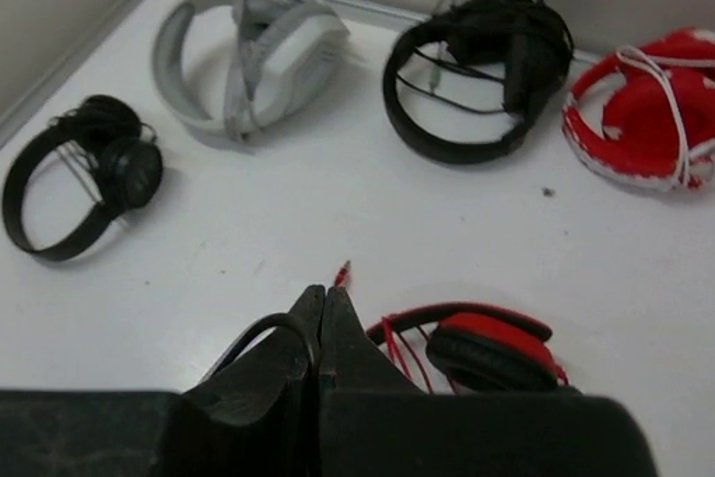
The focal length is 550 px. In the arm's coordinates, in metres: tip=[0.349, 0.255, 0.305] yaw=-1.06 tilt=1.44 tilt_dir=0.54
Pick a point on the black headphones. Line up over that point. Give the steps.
Black headphones: pixel (510, 28)
Where the gripper would land: (412, 473)
Gap right in the image ≈ 0.114 m
Gap up in the image ≈ 0.355 m
Image right, in the arm's axes = (cos(yaw), sin(yaw)) = (cos(-1.06), sin(-1.06)) = (0.489, -0.872)
Image up, in the arm's axes = (-sin(yaw), cos(yaw)) = (0.872, 0.489)
Move = gap right × image right + gap up × image up = 0.114 × (0.489, -0.872) + 0.355 × (0.872, 0.489) = (0.365, 0.074) m
Target = tip + move = (0.349, 0.255) + (0.365, 0.074) = (0.714, 0.329) m
Length of the move = √(0.365² + 0.074²) = 0.372 m
Already lined up (within 0.02 m)? 0.372 ≥ 0.02, so no
